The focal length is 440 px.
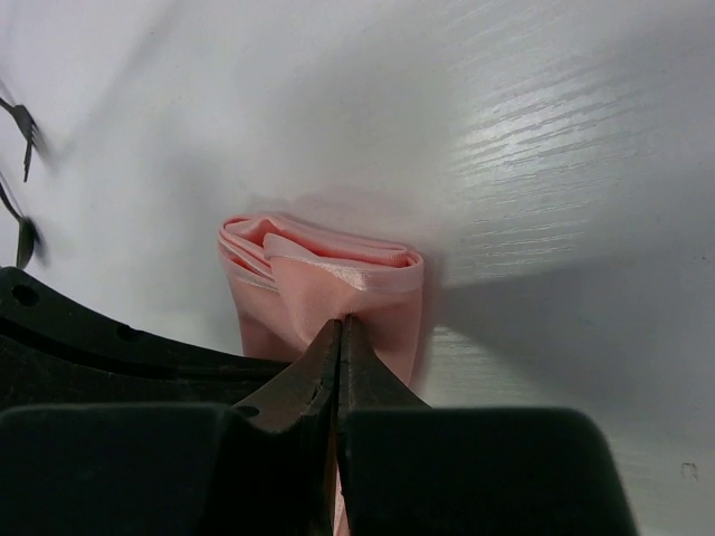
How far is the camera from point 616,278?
10.6cm

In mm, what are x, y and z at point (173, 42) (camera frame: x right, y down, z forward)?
(-79, -97, 186)

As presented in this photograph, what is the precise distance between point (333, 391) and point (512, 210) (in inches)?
2.67

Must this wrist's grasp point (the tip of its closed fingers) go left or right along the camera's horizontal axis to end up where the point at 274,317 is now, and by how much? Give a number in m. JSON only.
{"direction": "left", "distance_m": 0.027}

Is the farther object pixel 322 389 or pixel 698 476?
pixel 698 476

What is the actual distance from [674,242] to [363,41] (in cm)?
9.7

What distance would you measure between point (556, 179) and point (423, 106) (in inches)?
1.64

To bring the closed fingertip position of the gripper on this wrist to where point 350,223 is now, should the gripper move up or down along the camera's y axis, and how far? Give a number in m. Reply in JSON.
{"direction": "up", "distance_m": 0.036}

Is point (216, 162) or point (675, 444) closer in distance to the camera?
point (675, 444)

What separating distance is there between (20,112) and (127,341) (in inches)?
11.02

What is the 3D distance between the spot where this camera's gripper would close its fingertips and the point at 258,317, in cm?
4.0

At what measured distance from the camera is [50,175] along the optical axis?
0.334 meters

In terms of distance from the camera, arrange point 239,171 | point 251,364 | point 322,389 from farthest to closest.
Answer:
point 239,171 → point 251,364 → point 322,389

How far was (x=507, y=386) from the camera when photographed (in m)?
0.136

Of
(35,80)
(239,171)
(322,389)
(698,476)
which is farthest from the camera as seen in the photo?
(35,80)

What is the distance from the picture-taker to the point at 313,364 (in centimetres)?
10.1

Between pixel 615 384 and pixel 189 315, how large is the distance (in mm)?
224

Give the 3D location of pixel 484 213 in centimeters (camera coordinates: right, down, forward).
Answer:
(3.5, -1.6, 12.3)

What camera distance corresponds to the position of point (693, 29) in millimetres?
83

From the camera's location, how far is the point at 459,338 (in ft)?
0.467

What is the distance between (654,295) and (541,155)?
4.2 cm

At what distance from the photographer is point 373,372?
0.096 m

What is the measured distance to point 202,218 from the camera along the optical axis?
217mm

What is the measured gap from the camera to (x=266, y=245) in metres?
0.162

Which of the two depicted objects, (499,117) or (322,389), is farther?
(499,117)

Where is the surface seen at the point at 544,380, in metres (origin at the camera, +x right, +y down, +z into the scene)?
(0.054, 0.032, 0.127)

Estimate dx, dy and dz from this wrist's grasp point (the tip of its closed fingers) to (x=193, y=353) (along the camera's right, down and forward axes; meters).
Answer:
(-0.052, 0.009, 0.003)
